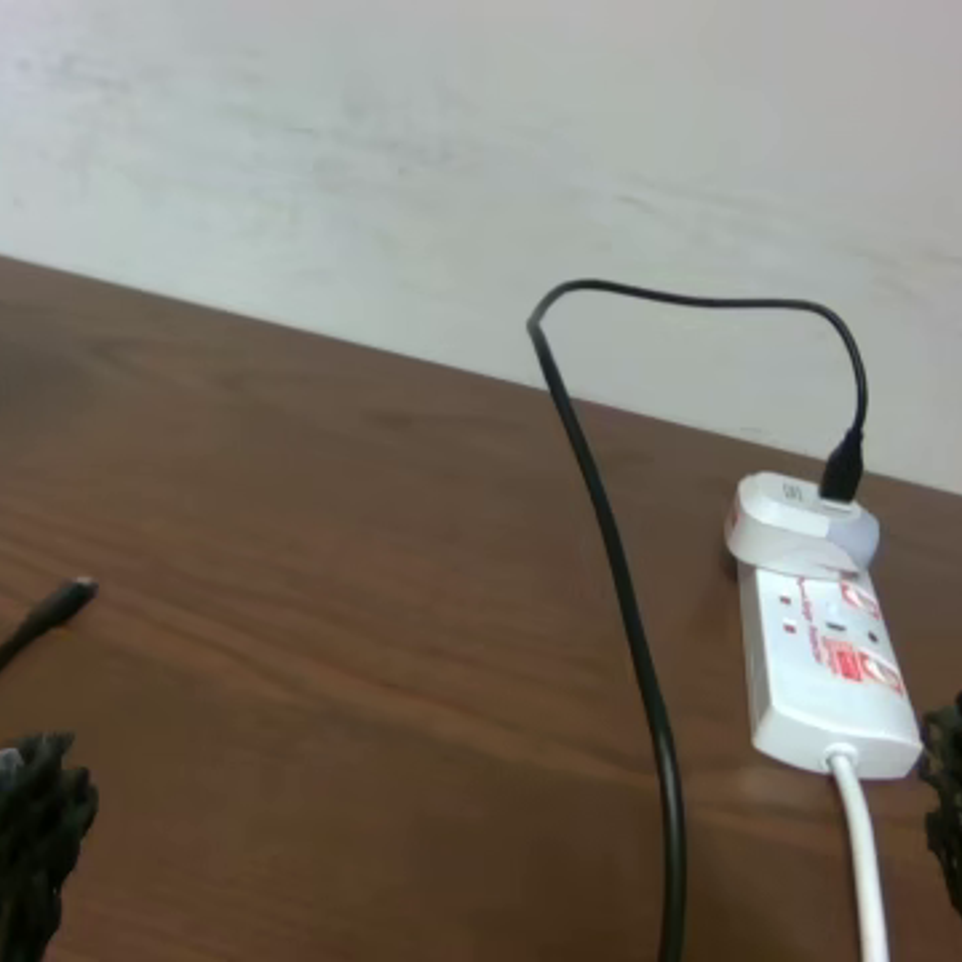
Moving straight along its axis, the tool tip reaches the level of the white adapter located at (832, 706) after 202 mm.
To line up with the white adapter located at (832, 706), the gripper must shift right.
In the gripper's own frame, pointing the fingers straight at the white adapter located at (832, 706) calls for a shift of 140 mm right and 153 mm down.
